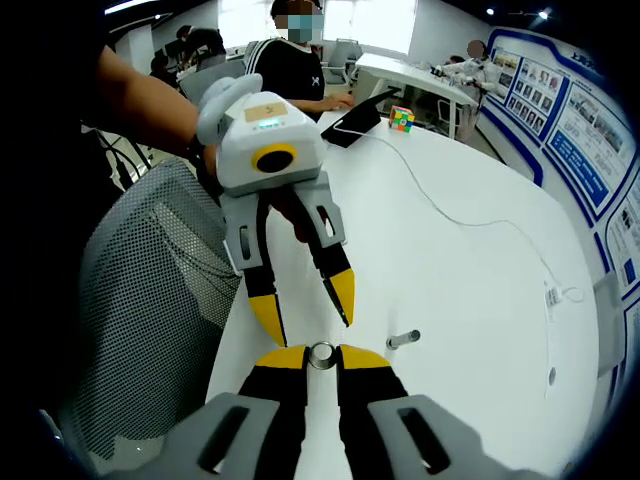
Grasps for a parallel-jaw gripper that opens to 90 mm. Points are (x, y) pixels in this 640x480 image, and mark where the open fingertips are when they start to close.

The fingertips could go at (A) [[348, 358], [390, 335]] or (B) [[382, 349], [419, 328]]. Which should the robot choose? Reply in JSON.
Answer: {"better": "B", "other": "finger_hits_object"}

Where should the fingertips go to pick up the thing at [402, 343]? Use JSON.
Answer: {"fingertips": [[390, 327], [413, 351]]}

